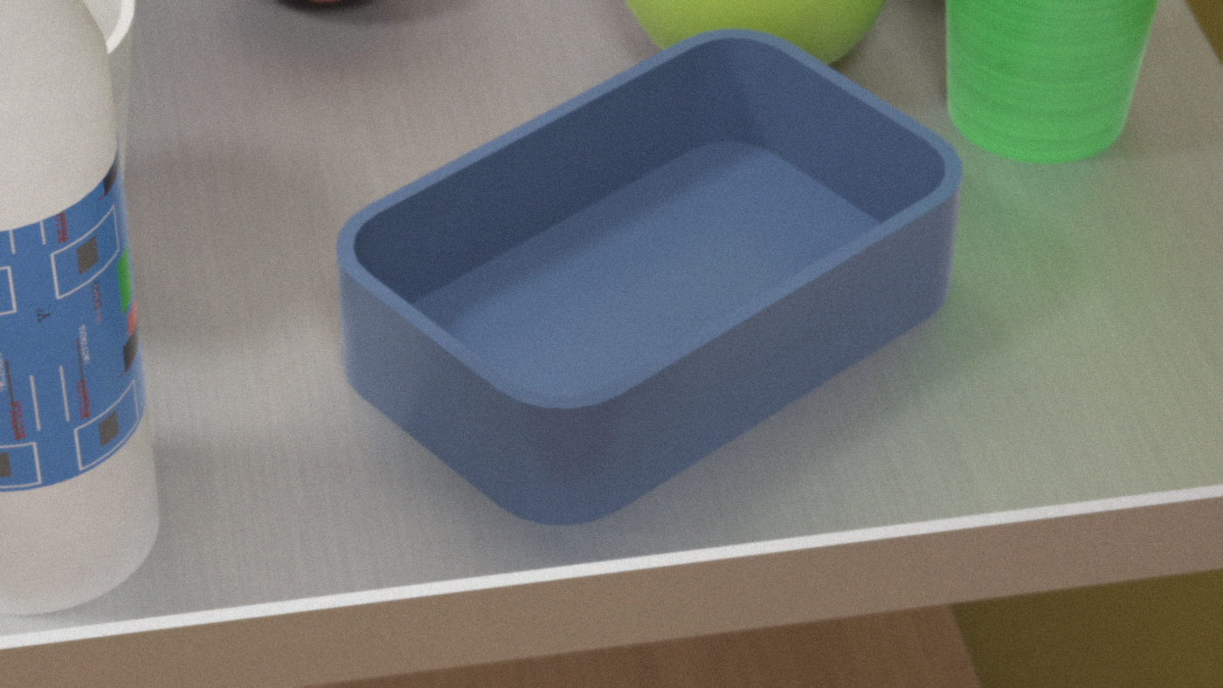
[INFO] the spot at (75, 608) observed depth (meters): 0.739
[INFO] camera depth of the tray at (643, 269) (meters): 0.833
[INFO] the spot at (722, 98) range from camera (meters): 0.866
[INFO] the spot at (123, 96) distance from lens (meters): 0.784
